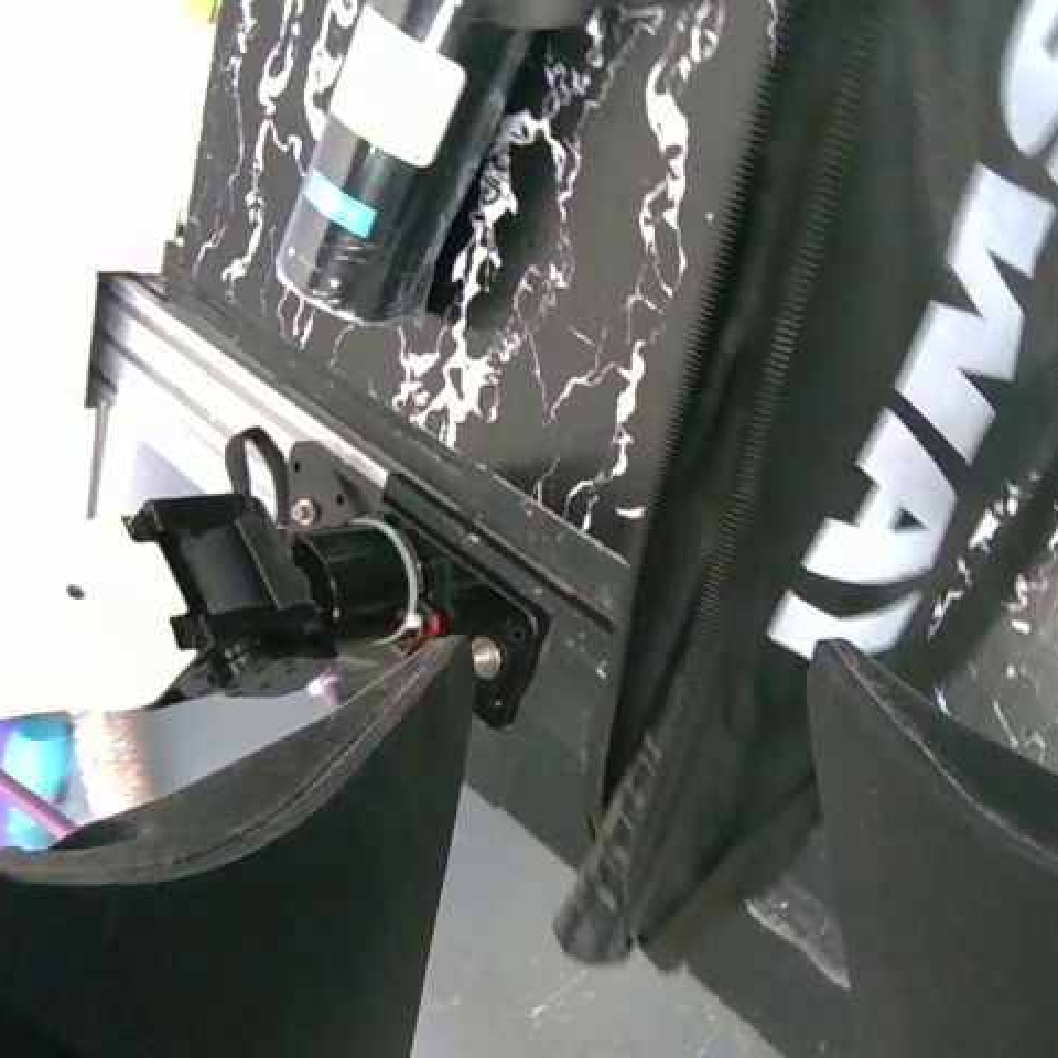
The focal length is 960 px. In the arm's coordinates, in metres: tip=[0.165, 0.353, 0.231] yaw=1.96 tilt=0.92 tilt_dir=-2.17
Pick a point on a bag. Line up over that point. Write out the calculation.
Bag: pixel (988, 131)
Going straight down, the gripper lands at: (937, 559)
Offset right in the picture: about 0.022 m
Offset up in the picture: about 0.097 m
Picture right, in the arm's axes = (cos(yaw), sin(yaw)) = (cos(1.96), sin(1.96)) = (-0.379, 0.925)
Picture up, in the arm's axes = (-sin(yaw), cos(yaw)) = (-0.925, -0.379)
Move = offset right * picture right + offset up * picture up = 0.022 * (-0.379, 0.925) + 0.097 * (-0.925, -0.379) = (-0.098, -0.016) m
Goal = tip + move = (0.165, 0.353) + (-0.098, -0.016) = (0.067, 0.337) m
Length of the move = sqrt((-0.098)^2 + (-0.016)^2) = 0.099 m
Lined up before the move (within 0.02 m)? 0.099 >= 0.02, so no
